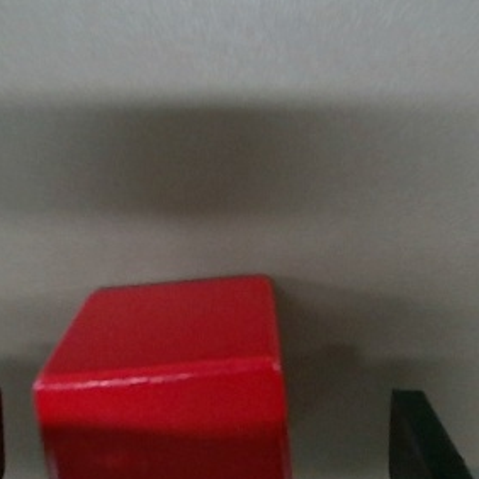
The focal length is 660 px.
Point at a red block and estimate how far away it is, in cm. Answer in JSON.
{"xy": [160, 405], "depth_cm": 12.8}
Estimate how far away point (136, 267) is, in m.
0.17
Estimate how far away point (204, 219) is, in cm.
17.1
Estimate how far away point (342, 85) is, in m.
0.17
